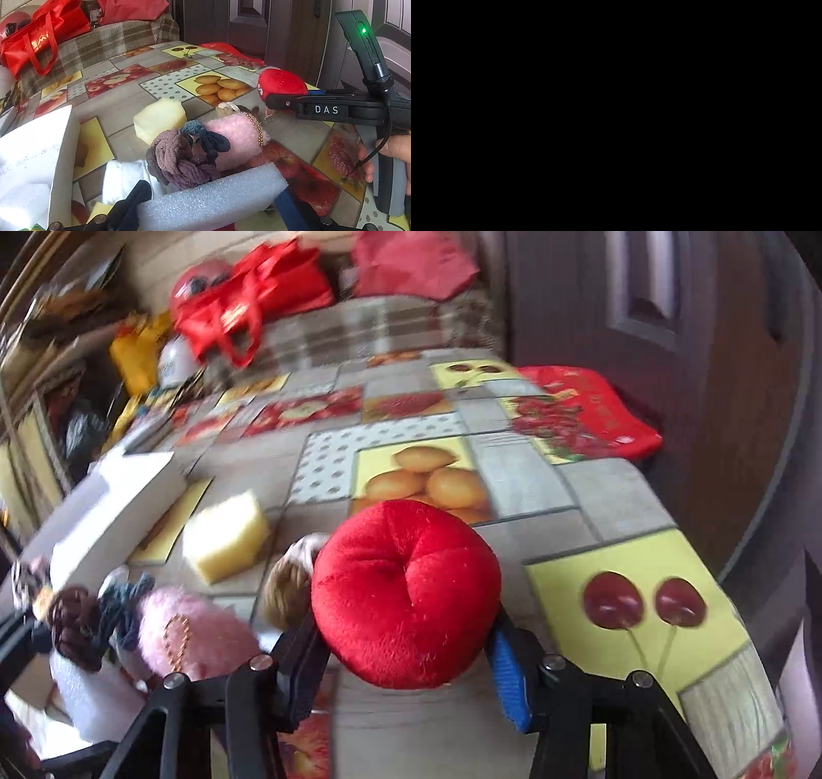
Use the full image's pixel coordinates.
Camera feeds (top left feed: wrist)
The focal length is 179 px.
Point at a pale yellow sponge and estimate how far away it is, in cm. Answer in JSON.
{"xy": [159, 120], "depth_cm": 20.2}
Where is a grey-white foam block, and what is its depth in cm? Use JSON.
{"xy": [212, 207], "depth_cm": 8.9}
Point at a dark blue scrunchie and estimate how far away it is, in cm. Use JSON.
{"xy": [212, 143], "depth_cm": 12.2}
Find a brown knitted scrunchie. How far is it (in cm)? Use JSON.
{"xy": [177, 163], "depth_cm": 9.2}
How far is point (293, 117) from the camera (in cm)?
24.9
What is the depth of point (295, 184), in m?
0.163
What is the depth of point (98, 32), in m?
0.490
